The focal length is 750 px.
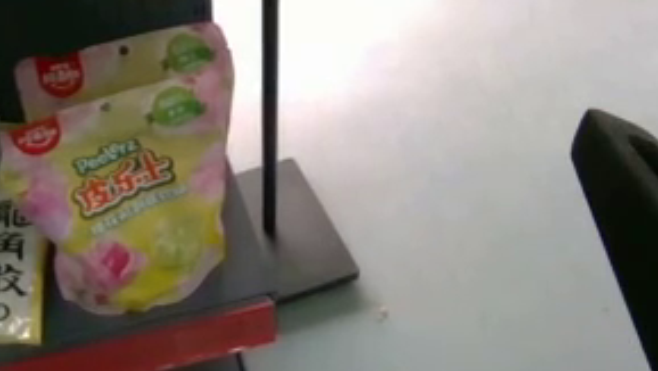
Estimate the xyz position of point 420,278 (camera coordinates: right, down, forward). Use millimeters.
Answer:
(159, 169, 1409)

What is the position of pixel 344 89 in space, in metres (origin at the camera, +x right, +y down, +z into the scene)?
(0.030, -0.215, 1.705)

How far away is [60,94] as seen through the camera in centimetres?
56.3

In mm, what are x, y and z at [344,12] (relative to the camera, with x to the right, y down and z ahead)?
(34, -431, 1883)

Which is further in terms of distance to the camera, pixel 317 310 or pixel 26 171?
pixel 317 310

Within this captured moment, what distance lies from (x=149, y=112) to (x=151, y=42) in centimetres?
7.7

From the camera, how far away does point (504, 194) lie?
1562 millimetres

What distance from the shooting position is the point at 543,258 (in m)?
1.47

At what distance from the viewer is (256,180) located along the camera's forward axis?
4.815ft

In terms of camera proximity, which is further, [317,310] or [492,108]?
[492,108]

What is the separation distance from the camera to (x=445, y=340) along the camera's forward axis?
1.34 meters

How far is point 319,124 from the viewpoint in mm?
1628

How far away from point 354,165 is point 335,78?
10.38 inches

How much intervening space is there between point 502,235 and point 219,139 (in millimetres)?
998

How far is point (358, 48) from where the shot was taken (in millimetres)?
1804

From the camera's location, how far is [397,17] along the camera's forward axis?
1.89 m

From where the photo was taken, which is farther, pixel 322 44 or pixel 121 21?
pixel 322 44

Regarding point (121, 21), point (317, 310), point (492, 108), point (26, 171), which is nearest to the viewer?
point (26, 171)

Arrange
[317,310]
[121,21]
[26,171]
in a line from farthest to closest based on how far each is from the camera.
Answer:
1. [317,310]
2. [121,21]
3. [26,171]

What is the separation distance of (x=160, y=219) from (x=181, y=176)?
1.67 inches

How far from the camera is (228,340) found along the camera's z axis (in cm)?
68.0

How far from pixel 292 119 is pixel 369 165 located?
0.653 feet

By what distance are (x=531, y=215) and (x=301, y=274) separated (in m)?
0.49
